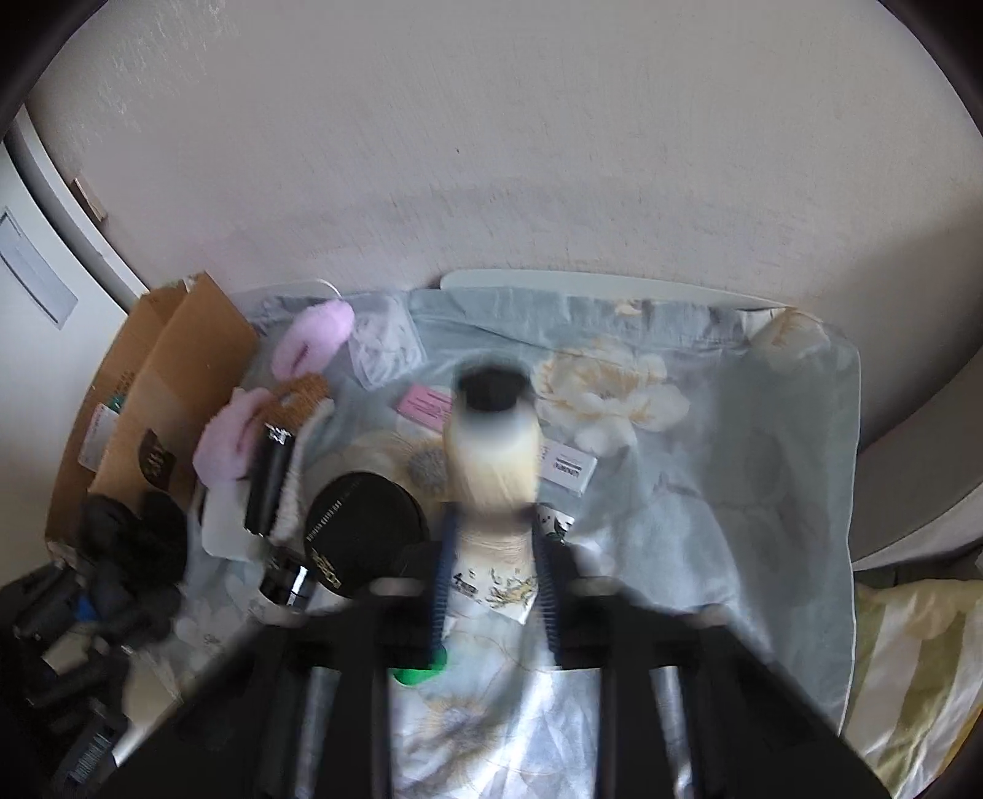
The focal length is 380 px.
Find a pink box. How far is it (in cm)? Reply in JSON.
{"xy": [424, 406], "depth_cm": 24.6}
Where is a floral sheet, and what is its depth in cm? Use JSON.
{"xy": [718, 423], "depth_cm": 20.8}
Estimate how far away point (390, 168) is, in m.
0.202
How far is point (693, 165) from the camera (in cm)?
14.9
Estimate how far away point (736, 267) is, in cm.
19.4
